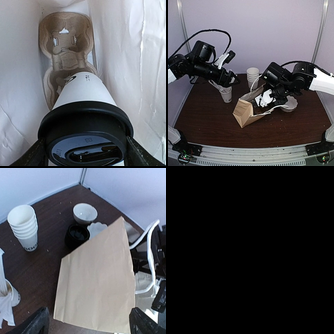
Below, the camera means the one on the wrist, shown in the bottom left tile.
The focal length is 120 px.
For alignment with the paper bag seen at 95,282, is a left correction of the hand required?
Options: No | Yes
No

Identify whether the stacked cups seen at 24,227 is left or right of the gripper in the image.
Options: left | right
left

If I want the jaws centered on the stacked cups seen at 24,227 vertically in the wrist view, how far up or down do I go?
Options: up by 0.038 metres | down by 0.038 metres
up by 0.038 metres

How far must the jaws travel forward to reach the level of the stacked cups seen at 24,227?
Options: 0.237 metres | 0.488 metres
0.237 metres

